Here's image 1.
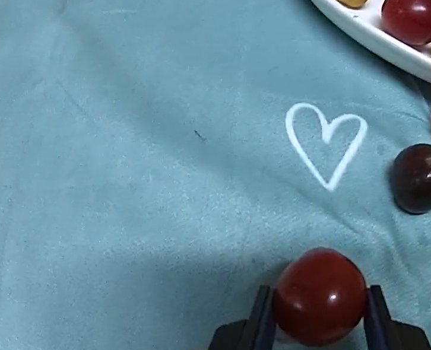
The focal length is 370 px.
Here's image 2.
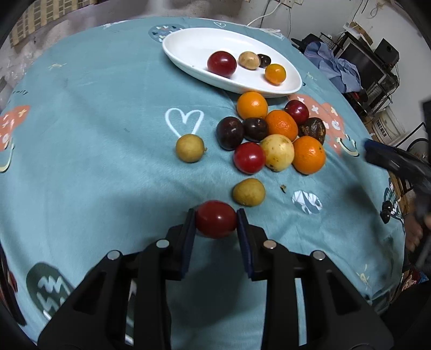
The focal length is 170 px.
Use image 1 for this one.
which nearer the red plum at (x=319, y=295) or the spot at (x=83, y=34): The red plum at (x=319, y=295).
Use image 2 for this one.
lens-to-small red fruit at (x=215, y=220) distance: 4.2 inches.
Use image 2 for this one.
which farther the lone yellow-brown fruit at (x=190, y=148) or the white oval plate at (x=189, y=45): The white oval plate.
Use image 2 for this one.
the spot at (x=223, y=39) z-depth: 11.1 inches.
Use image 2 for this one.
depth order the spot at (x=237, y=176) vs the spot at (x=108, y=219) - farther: The spot at (x=237, y=176).
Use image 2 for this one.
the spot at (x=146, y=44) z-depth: 9.2 inches.
